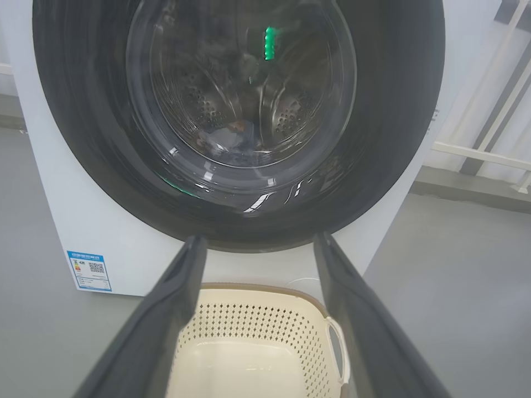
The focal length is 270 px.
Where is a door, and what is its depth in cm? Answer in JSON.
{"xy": [79, 139], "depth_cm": 33.0}
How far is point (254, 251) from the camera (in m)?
0.43
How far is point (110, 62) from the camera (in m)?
0.31
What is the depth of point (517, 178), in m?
1.43
